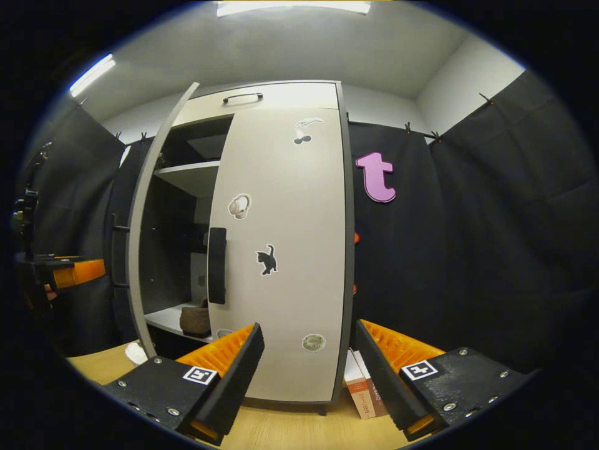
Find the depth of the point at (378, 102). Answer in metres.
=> 1.558
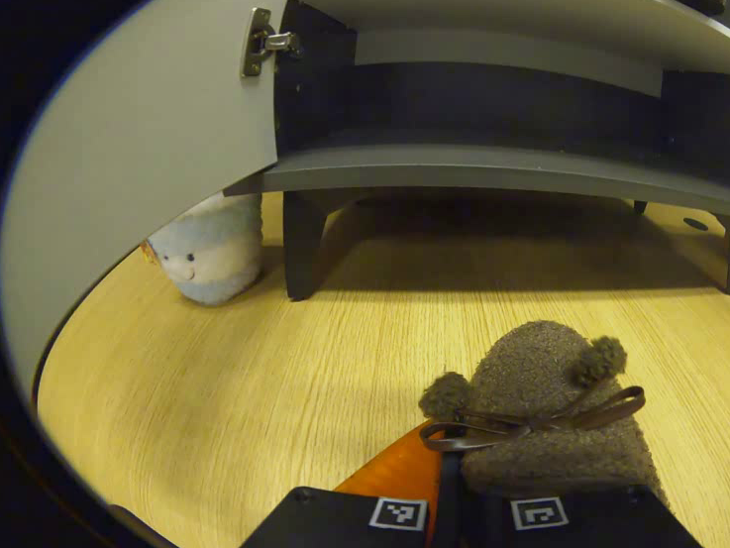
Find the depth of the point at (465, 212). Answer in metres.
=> 0.417
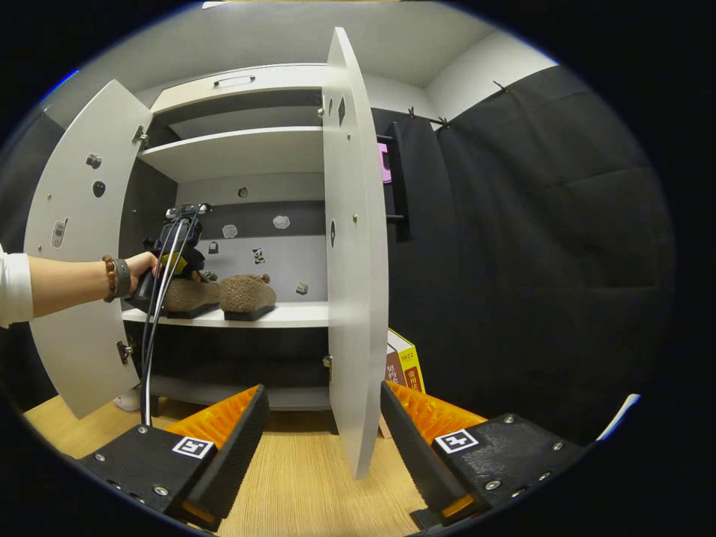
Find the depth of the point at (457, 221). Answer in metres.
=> 0.989
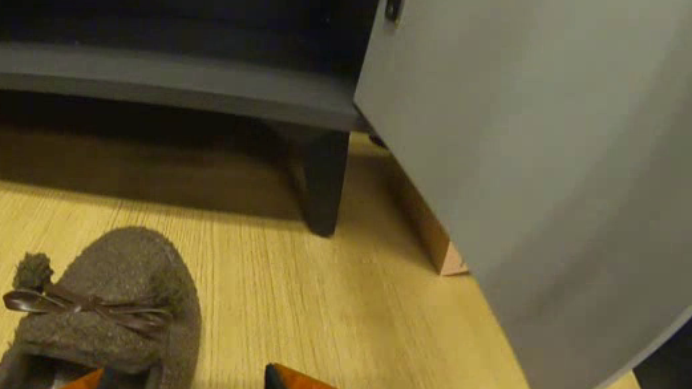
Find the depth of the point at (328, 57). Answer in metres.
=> 0.433
